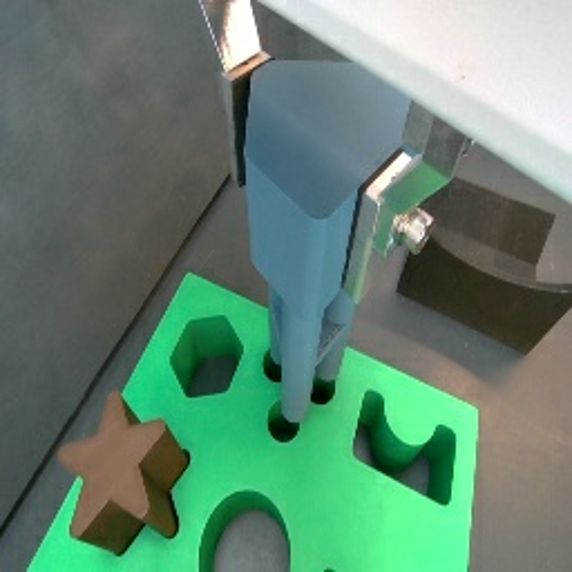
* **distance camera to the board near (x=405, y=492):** 0.212 m
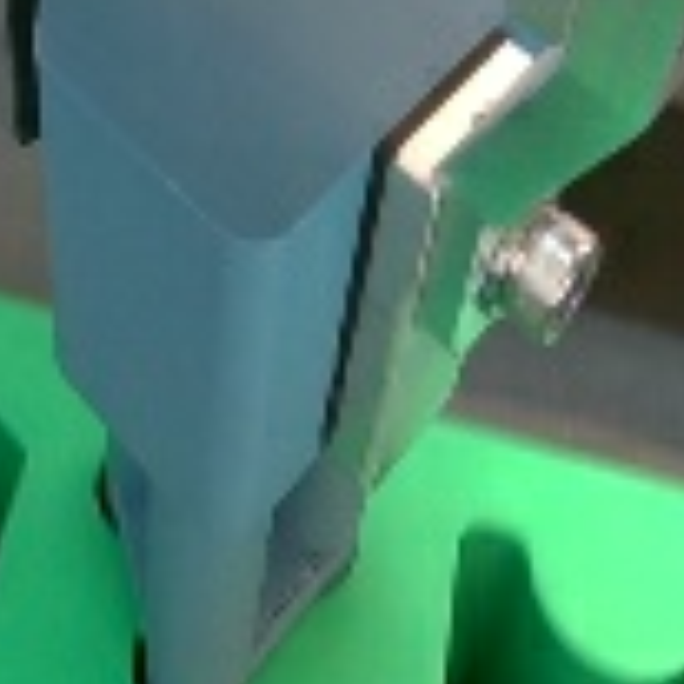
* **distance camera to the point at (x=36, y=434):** 0.209 m
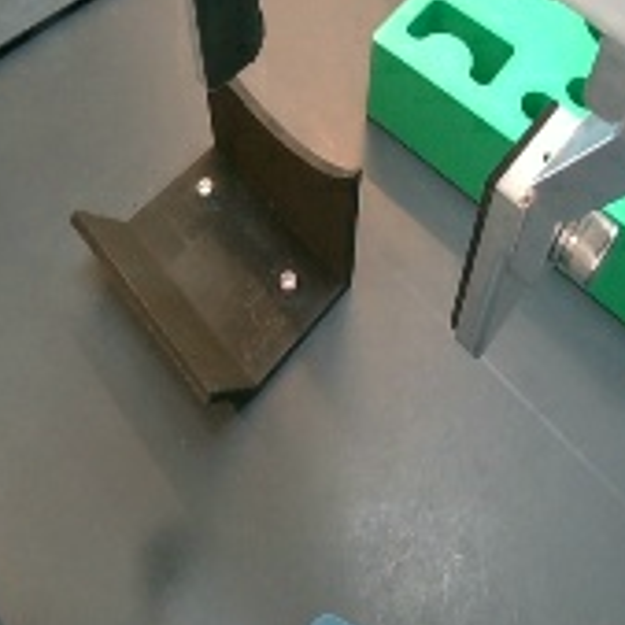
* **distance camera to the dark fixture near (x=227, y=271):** 0.338 m
